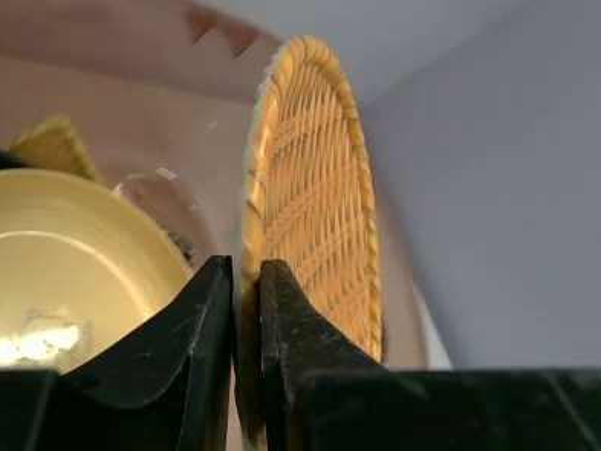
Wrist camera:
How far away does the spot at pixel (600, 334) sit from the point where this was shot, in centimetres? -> 69.2 centimetres.
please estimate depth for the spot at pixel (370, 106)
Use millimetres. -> 844 millimetres.
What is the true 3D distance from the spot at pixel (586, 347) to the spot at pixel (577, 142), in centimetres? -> 23.4 centimetres.
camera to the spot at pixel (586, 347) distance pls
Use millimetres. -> 701 millimetres.
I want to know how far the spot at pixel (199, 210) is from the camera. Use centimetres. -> 52.7 centimetres.
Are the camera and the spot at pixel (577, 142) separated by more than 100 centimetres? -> No.
